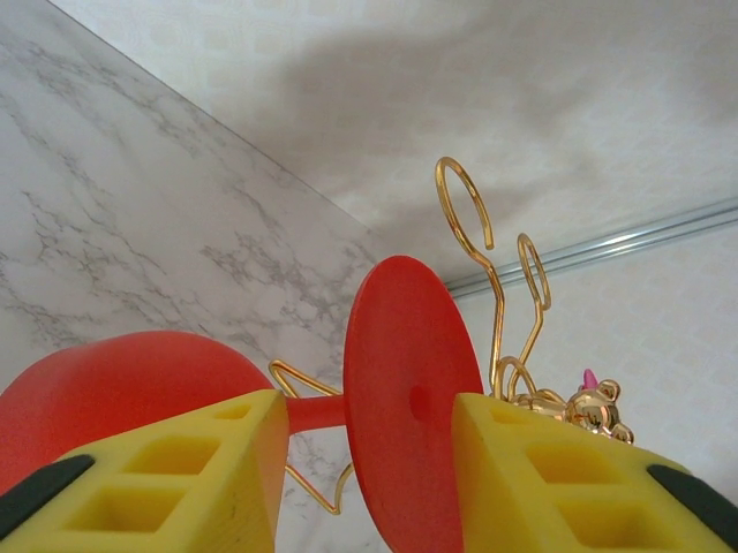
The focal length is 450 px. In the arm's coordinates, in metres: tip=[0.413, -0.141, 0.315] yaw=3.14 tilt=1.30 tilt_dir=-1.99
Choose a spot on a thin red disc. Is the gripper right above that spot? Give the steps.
Thin red disc: pixel (408, 357)
Where the gripper would land: (372, 415)
Gap right in the image ≈ 0.013 m
Gap up in the image ≈ 0.017 m
Image right, in the arm's axes = (cos(yaw), sin(yaw)) = (cos(3.14), sin(3.14)) = (-1.000, 0.002)
Image up, in the arm's axes = (-sin(yaw), cos(yaw)) = (-0.002, -1.000)
Move = gap right × image right + gap up × image up = 0.013 × (-1.000, 0.002) + 0.017 × (-0.002, -1.000) = (-0.013, -0.017) m
Target = tip + move = (0.413, -0.141) + (-0.013, -0.017) = (0.400, -0.158) m
Length of the move = √((-0.013)² + (-0.017)²) = 0.021 m
Lined up (within 0.02 m)? 0.021 ≥ 0.02, so no
